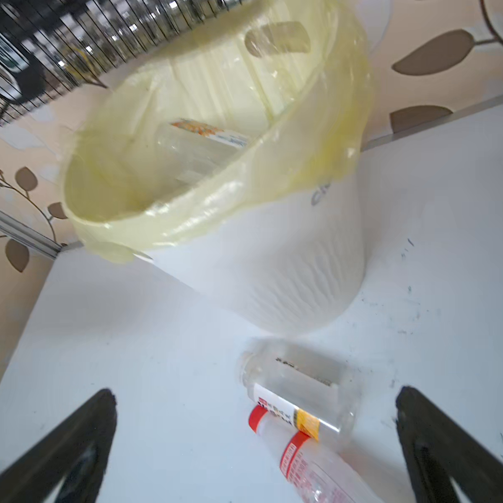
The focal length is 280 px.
Q: up or down, tool frame, gripper line to the red-capped bottle @ [315, 470], how far
(in centimetres)
A: Down: 22.0 cm.
Q: How far must I push the gripper forward so the fingertips line up with the red-capped bottle @ [315, 470] (centimetres)?
A: 8.9 cm.
Q: What is the lateral distance, with direction, from the gripper tips to the red-capped bottle @ [315, 470] (centimetres)?
A: Right: 5.9 cm.
